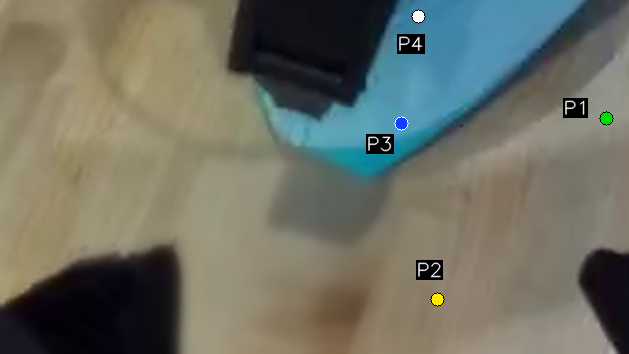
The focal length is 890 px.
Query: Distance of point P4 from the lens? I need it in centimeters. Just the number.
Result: 34.0
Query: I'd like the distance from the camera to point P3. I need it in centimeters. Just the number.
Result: 36.7
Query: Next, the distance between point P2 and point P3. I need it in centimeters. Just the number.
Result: 7.3
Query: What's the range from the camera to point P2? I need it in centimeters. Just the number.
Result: 37.3
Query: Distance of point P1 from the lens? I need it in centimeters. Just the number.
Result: 39.9
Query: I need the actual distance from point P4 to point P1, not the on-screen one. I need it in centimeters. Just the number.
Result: 10.9
